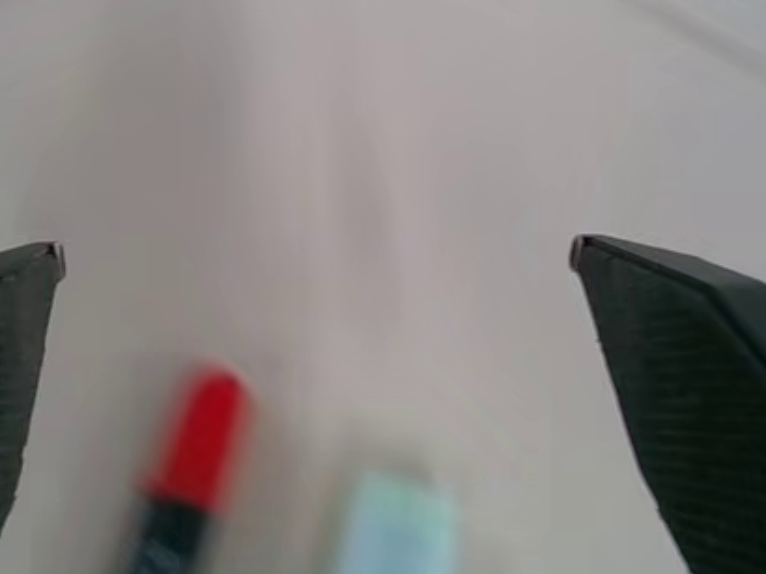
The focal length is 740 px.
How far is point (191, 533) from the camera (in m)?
0.162
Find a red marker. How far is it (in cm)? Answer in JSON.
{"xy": [180, 530], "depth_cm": 16.2}
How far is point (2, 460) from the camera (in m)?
0.082
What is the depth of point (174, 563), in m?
0.159
